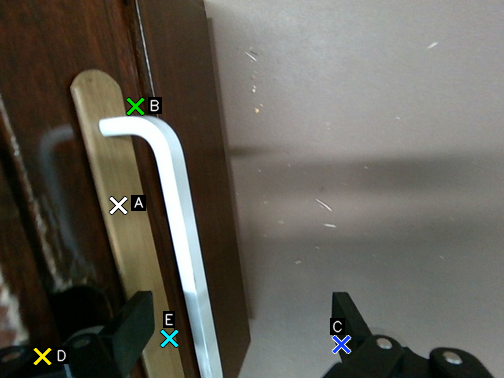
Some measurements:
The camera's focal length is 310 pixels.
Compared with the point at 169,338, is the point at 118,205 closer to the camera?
Yes
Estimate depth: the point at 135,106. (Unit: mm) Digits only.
159
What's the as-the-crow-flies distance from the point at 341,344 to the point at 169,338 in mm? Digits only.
92
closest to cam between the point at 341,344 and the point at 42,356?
point at 42,356
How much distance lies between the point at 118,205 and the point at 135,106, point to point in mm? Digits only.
54
